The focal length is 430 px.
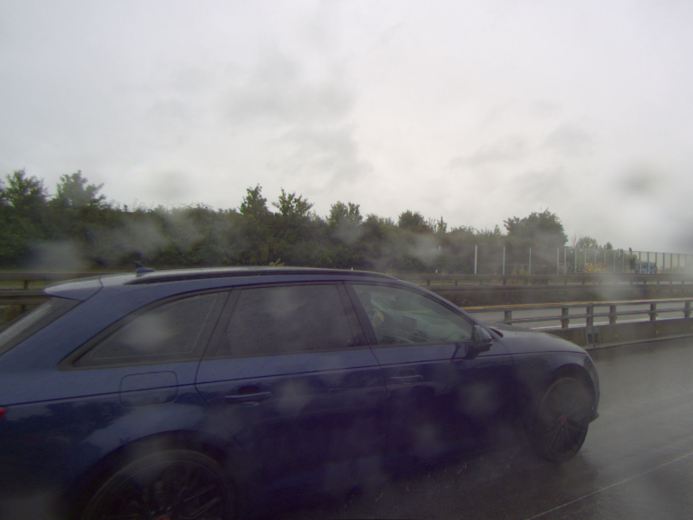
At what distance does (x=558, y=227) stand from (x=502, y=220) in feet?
26.5

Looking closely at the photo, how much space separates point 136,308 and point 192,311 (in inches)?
11.7

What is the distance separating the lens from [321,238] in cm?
4260

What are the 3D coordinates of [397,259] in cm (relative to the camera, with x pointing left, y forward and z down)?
(-541, 4491, -4)

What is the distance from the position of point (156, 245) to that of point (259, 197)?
1049 cm

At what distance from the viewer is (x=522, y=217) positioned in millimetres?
58921

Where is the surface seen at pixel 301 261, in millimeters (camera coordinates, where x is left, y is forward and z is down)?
(4120, 39819, 178)

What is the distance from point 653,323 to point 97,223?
35.5 meters

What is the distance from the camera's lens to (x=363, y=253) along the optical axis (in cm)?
4264

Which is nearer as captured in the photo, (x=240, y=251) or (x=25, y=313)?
(x=25, y=313)

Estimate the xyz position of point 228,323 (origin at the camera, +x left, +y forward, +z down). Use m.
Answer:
(0.64, 2.34, 0.33)

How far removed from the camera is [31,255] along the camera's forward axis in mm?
31137

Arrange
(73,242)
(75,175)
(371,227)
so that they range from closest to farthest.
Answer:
(73,242) < (75,175) < (371,227)

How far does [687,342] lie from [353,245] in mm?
34345

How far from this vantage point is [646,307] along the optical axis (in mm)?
8972

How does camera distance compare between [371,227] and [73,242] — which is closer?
[73,242]

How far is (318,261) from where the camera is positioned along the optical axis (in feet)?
133

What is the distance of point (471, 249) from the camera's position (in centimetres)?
4699

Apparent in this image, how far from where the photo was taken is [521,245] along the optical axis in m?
49.1

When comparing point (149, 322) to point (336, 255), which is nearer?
point (149, 322)

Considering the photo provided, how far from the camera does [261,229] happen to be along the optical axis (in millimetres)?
39806

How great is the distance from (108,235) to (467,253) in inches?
1352

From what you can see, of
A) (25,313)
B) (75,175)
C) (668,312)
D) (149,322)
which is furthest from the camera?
(75,175)
